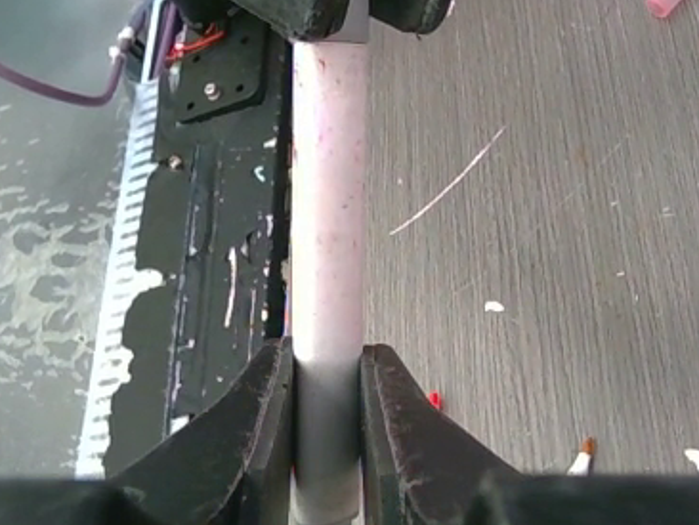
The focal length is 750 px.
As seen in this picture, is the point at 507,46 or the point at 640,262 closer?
the point at 640,262

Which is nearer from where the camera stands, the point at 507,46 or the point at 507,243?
the point at 507,243

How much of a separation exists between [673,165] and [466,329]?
0.384 ft

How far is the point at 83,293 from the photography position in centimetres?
48.6

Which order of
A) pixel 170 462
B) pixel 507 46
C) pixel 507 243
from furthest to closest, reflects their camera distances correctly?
pixel 507 46, pixel 507 243, pixel 170 462

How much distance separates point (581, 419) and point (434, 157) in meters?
0.16

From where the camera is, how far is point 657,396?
0.30m

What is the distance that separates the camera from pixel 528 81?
388 mm

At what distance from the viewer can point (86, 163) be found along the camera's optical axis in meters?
0.54

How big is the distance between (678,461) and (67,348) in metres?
0.36

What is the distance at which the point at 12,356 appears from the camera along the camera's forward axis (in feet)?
1.63

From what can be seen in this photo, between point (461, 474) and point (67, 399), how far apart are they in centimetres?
42.2

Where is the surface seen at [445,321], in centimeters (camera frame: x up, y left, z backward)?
(-2.8, -4.6, -35.7)

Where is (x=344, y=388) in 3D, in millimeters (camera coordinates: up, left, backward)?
(-22, 1, -133)

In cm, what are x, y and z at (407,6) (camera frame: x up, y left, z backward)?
(4.1, -0.9, -12.1)

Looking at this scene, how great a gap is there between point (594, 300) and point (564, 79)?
121 mm

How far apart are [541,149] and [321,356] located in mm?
266

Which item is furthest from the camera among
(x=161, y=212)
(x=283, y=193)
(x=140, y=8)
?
(x=140, y=8)

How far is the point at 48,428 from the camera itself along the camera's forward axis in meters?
0.45

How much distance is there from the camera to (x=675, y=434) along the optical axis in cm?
29.0

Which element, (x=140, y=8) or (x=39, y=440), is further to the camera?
(x=140, y=8)

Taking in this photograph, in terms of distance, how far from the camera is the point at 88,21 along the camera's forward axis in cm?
62.1

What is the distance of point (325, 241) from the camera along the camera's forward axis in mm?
127
